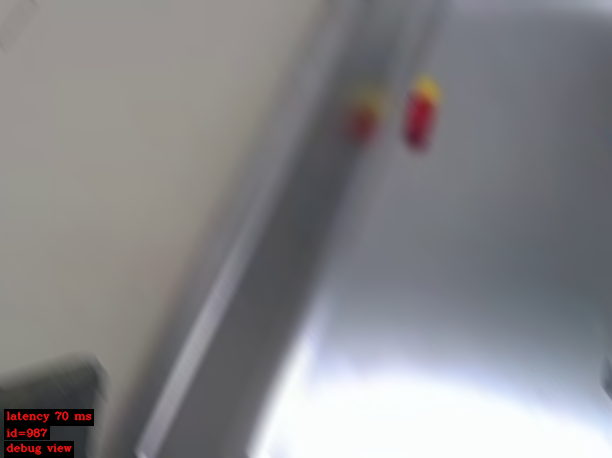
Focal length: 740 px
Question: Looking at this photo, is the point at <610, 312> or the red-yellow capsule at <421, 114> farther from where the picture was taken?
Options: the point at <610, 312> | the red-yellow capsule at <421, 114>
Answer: the red-yellow capsule at <421, 114>

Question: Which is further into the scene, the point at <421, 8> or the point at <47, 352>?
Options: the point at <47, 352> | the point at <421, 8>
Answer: the point at <421, 8>

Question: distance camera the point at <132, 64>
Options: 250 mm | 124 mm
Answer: 250 mm

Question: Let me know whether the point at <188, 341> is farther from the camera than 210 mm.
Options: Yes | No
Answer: No

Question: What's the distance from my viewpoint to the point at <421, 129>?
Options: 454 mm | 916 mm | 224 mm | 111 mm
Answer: 224 mm

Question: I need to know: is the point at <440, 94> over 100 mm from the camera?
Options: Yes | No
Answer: Yes

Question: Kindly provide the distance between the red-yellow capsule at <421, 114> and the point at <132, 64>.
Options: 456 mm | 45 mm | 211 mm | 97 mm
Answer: 97 mm

